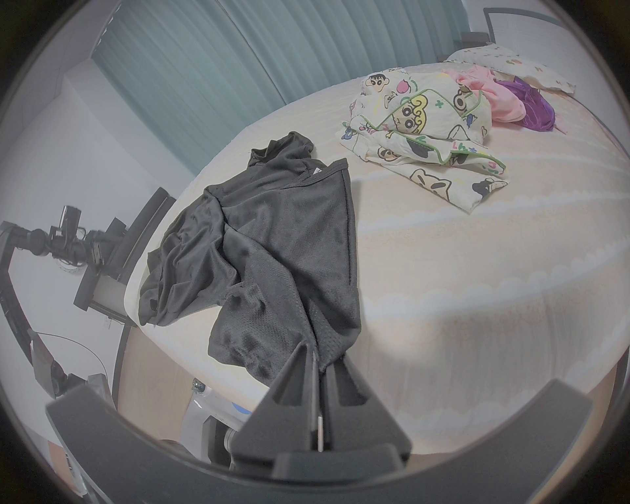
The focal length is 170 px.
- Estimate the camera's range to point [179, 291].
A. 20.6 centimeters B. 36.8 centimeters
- A.
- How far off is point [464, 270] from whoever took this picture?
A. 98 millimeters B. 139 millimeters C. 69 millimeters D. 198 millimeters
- A.
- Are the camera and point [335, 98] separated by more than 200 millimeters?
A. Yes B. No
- A.
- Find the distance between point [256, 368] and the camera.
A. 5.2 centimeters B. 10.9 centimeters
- B.
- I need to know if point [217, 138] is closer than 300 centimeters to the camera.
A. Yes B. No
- A.
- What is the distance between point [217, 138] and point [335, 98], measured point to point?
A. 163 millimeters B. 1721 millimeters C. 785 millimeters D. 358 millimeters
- B.
